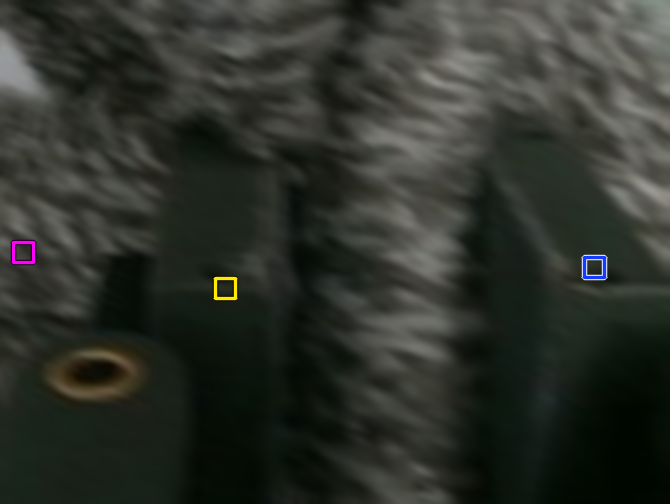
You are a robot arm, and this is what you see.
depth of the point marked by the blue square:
3.1 inches
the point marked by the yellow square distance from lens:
3.0 inches
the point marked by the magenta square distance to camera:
4.4 inches
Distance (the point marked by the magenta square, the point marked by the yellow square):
1.7 inches
